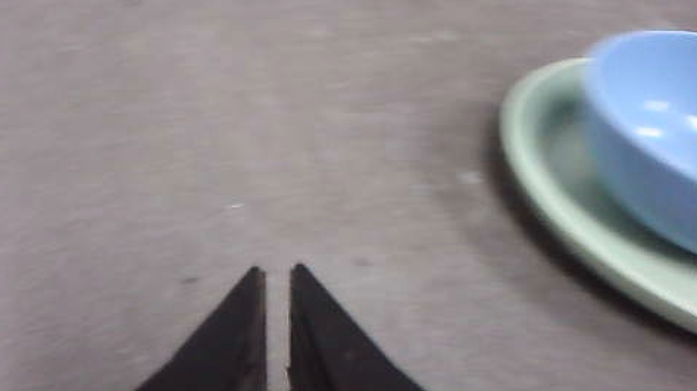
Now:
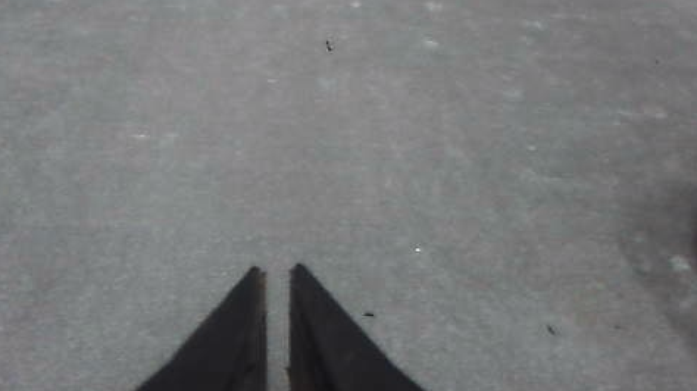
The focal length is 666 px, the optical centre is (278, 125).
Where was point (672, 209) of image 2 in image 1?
[461, 127]
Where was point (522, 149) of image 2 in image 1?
[329, 87]
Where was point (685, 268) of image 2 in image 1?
[476, 182]
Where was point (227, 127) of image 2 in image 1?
[26, 106]
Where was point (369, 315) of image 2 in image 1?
[193, 280]
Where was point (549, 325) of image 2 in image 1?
[358, 259]
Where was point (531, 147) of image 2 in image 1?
[337, 85]
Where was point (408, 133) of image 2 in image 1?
[219, 86]
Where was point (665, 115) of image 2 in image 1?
[453, 36]
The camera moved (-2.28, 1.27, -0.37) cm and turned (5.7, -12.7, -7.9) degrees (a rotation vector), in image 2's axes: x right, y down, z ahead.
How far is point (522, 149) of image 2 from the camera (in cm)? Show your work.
Match in image 1: (329, 87)
Lens distortion: small
Corrected for the turn = (329, 87) rotated by (-5.7, 12.7, 7.9) degrees = (483, 171)
Parallax in x = 483 - 522 = -39 px
Pixels from centre = 483 - 278 = 205 px
Depth = (focal length × move right - pixels from centre × move ahead) / parallax = (666 × (-2.28) - 205 × (-0.37)) / (-39) = (-1518.48 - (-75.85)) / (-39) = -1442.63 / (-39) = 37.0 cm
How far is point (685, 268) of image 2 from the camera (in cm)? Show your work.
Match in image 1: (476, 182)
Lens distortion: small
Corrected for the turn = (476, 182) rotated by (-5.7, 12.7, 7.9) degrees = (640, 300)
Parallax in x = 640 - 685 = -45 px
Pixels from centre = 640 - 278 = 362 px
Depth = (focal length × move right - pixels from centre × move ahead) / parallax = (666 × (-2.28) - 362 × (-0.37)) / (-45) = (-1518.48 - (-133.94)) / (-45) = -1384.54 / (-45) = 30.8 cm
